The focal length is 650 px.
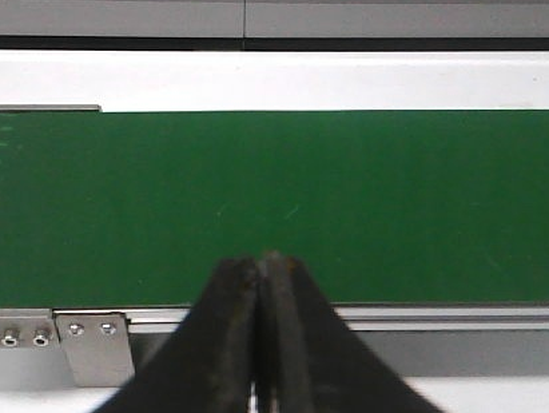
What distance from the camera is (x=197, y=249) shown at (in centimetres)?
33.7

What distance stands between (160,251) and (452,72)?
0.334 meters

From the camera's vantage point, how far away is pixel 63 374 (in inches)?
14.25

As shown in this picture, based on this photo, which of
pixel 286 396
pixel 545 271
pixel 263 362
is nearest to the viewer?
pixel 286 396

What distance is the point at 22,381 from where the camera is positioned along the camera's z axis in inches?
14.09

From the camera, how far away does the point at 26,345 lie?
31.7cm

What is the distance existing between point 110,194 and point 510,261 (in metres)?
0.214

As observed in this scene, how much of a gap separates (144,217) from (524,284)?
0.641 feet

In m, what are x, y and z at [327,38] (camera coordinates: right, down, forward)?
(0.049, -0.153, 0.588)

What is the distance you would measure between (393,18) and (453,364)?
325 millimetres

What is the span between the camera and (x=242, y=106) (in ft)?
1.707

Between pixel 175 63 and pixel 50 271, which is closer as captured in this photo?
pixel 50 271

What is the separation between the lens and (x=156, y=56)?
0.556 metres

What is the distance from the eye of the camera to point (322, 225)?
352 millimetres

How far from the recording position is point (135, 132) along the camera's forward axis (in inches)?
15.46

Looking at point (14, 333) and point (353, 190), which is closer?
point (14, 333)

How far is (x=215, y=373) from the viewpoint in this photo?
7.8cm

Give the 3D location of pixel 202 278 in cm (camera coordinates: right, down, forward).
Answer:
(-3.6, 3.5, 32.5)

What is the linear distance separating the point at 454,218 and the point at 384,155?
5.7 cm

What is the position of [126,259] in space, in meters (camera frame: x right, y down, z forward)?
(-0.074, 0.027, 0.331)

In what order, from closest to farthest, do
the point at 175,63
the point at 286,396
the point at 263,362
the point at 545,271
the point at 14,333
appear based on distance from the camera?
1. the point at 286,396
2. the point at 263,362
3. the point at 14,333
4. the point at 545,271
5. the point at 175,63

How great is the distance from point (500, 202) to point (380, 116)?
90 mm

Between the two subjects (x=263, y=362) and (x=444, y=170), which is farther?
(x=444, y=170)
